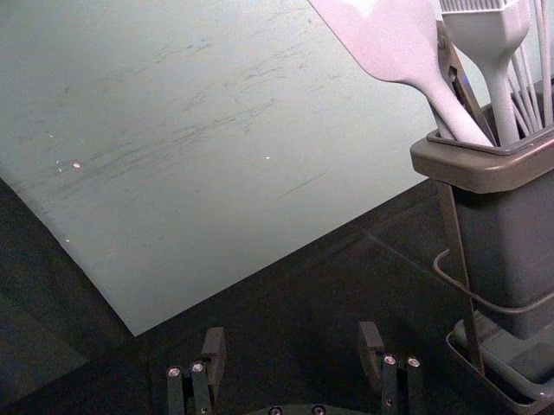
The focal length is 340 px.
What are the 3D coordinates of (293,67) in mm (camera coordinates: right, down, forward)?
(29, -265, 669)

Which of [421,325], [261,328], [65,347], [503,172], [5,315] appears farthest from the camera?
[65,347]

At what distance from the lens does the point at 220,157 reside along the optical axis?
674 mm

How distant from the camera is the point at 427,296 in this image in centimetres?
33.8

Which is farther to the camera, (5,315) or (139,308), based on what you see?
(139,308)

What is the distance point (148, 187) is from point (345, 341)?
476 mm

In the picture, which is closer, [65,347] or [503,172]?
[503,172]

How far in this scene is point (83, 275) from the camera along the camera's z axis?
626mm

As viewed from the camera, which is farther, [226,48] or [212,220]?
[212,220]

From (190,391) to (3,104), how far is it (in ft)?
2.02

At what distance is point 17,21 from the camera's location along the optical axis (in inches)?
20.27

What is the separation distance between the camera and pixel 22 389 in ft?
1.69

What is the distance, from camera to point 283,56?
65.8 cm

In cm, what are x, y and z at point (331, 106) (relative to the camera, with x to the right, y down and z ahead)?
(11.3, -20.2, 72.0)

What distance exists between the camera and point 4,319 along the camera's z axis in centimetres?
52.3

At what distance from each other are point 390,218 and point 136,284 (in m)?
0.52

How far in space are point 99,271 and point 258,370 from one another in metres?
0.47

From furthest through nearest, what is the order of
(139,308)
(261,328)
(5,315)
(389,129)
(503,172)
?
(389,129) → (139,308) → (5,315) → (261,328) → (503,172)

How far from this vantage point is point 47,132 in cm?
56.8

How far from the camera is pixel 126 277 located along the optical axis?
679 millimetres

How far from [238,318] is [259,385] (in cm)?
9.5

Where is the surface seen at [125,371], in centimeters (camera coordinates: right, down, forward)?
(-16.9, 18.6, 37.2)

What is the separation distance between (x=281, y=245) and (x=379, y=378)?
643 millimetres
